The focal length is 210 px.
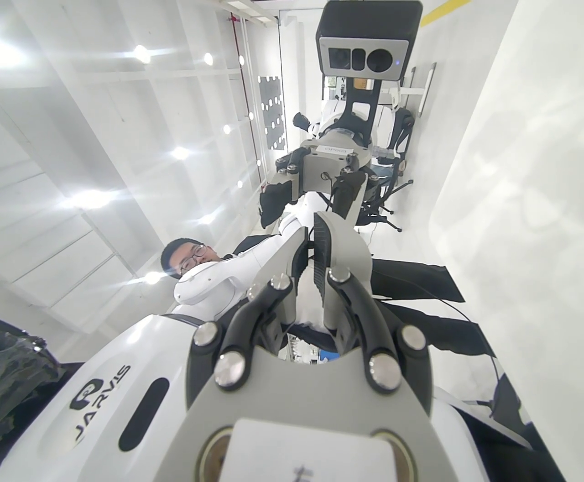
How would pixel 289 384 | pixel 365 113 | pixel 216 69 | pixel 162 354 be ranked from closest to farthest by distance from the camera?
pixel 289 384 < pixel 365 113 < pixel 162 354 < pixel 216 69

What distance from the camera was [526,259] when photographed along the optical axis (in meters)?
0.26

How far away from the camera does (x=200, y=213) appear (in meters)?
4.67

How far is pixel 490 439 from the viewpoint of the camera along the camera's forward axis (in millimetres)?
407

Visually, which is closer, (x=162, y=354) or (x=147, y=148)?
(x=162, y=354)

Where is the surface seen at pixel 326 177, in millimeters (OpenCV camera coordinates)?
(16, -45, 192)

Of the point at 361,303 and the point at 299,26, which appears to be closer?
the point at 361,303

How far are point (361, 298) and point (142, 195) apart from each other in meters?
4.67

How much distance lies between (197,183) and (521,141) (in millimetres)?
5159

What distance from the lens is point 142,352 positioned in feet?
1.01

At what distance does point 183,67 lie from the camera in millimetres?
4119

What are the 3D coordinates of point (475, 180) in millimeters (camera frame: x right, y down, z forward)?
(302, -82, 370)

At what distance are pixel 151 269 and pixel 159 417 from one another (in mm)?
4440

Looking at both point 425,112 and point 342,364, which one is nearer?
point 342,364

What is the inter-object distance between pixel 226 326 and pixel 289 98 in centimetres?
652.8

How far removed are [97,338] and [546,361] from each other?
190.72 inches

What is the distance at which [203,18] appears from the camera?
4.37 meters

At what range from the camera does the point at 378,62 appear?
14.4cm

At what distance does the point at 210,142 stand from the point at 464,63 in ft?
15.68

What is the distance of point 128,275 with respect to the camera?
3.52 m

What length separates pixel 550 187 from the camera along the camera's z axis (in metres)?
0.24

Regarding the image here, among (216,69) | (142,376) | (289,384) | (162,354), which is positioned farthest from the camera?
(216,69)

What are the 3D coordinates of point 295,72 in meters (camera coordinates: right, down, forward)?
(-0.371, -4.012, 5.313)
